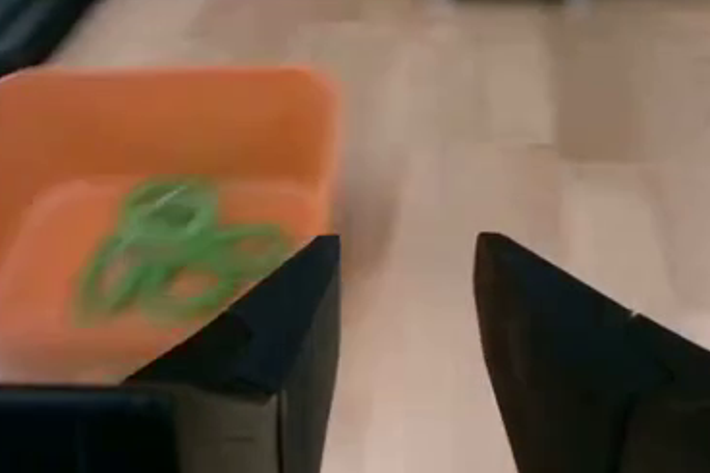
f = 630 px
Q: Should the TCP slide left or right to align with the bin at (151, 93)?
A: From what I can see, left.
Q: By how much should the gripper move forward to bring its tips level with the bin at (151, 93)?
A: Around 0.234 m forward.
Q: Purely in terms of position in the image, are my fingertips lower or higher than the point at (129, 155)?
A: In the image, the fingertips appear lower than the point at (129, 155).
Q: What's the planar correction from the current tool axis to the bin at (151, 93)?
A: The gripper should go 0.118 m left and 0.028 m down.
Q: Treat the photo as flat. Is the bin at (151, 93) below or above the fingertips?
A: The bin at (151, 93) appears above the fingertips in the photo.
